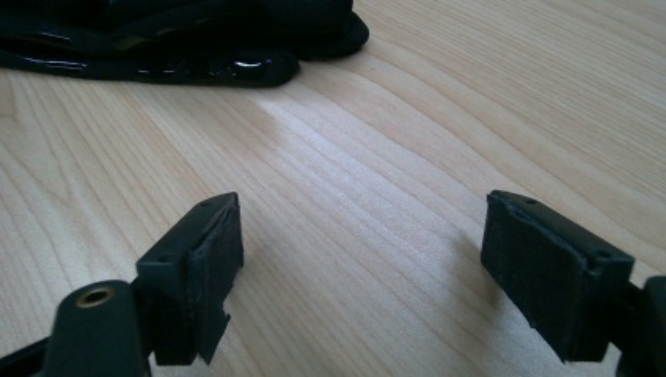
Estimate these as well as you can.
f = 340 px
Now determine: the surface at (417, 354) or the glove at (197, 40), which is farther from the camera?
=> glove at (197, 40)
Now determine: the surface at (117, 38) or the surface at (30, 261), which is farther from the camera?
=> surface at (117, 38)
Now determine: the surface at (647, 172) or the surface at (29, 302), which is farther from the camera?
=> surface at (647, 172)
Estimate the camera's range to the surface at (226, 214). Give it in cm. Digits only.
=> 7.6
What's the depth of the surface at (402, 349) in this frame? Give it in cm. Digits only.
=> 9.1
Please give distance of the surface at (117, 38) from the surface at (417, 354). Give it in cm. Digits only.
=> 15.5
